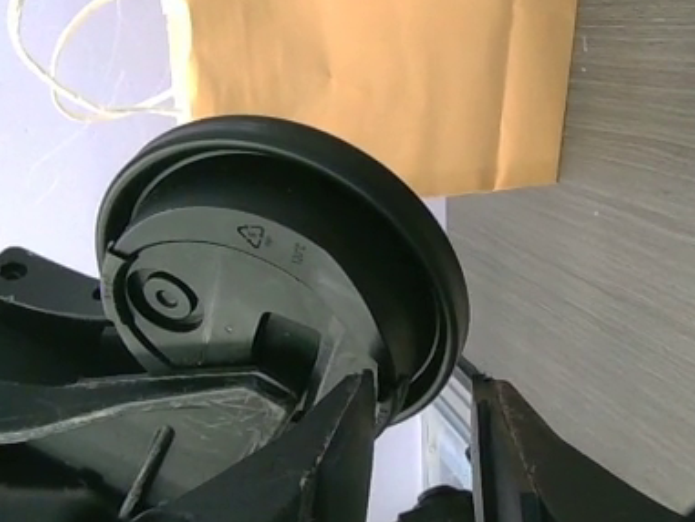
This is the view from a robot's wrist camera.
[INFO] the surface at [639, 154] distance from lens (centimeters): 45.4
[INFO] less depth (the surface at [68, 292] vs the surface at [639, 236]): surface at [68, 292]
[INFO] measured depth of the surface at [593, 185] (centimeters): 50.6
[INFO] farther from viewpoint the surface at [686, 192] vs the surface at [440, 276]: surface at [686, 192]
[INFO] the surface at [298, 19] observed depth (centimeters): 44.7
